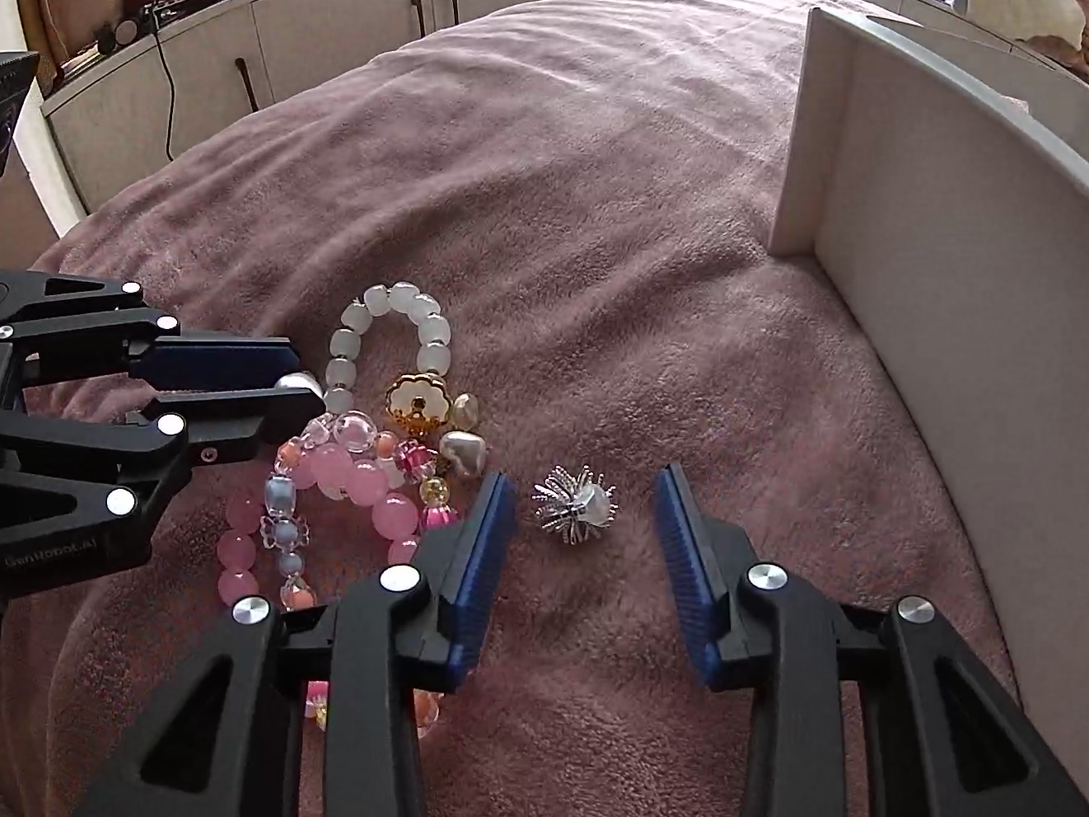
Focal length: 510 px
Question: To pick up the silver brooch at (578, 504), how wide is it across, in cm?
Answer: Best guess: 1.8 cm.

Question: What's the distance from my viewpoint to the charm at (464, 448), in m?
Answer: Looks like 0.128 m.

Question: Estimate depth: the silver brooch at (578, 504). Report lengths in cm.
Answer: The silver brooch at (578, 504) sits about 11.6 cm away.

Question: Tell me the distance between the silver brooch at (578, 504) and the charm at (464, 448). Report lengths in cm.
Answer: The distance is about 3.4 cm.

